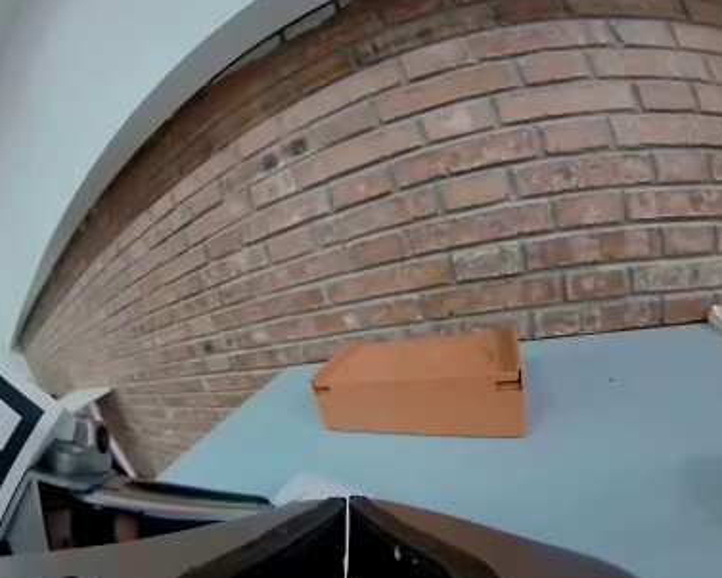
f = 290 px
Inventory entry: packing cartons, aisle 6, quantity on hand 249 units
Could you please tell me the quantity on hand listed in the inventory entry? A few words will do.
249 units
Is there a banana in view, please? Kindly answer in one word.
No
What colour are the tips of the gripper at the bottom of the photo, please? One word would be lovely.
Black
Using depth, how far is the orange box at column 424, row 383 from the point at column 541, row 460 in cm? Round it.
13 cm
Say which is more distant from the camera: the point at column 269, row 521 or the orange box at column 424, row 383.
the orange box at column 424, row 383
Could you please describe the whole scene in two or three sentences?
An open orange-brown box sits on a pale blue-grey surface in front of a brick wall. The gripper's dark fingertips meet at the bottom edge of the view, and at the left there is some grey equipment beside a white panel with a black pattern. The wide-angle lens makes the wall look curved.
